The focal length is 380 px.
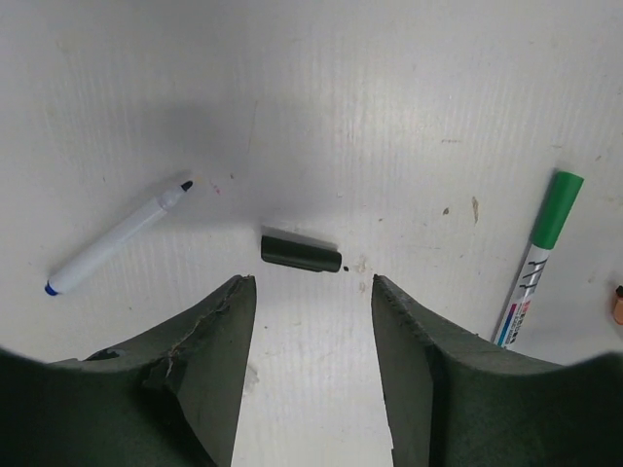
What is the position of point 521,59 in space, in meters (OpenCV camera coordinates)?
(0.097, -0.082, 0.175)

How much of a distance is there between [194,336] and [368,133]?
0.128 metres

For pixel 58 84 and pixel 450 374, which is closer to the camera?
pixel 450 374

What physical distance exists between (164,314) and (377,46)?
6.54 inches

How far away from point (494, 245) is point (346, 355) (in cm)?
10.6

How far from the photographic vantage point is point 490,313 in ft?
0.754

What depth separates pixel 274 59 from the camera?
161 mm

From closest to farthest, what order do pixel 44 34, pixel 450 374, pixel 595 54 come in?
pixel 450 374 → pixel 44 34 → pixel 595 54

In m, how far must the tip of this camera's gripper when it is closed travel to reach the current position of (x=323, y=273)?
0.055

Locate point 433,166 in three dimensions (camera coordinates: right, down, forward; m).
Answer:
(0.060, -0.035, 0.189)

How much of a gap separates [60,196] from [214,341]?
12.6cm

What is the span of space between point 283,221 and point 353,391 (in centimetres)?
12.3

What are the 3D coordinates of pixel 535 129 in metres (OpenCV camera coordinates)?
(0.112, -0.054, 0.189)

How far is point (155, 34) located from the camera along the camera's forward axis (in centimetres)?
15.1

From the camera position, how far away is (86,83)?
0.506 ft

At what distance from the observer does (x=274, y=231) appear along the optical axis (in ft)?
0.624

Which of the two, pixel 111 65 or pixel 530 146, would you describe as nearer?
pixel 111 65

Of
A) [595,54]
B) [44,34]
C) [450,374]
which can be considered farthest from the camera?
[595,54]

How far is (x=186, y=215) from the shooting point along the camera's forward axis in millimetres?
181

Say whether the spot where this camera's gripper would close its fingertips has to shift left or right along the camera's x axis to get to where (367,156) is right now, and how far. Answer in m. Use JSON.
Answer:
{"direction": "right", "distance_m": 0.026}

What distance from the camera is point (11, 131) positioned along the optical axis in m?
0.157

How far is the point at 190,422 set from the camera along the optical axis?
2.93 inches

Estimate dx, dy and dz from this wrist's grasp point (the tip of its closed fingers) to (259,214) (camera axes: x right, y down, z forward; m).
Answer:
(-0.026, -0.029, 0.036)

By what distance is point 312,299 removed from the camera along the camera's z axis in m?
0.208

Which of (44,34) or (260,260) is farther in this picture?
(260,260)

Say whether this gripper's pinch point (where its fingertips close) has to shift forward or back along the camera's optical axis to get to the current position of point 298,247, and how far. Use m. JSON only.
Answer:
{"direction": "forward", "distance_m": 0.040}

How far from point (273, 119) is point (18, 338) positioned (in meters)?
0.171
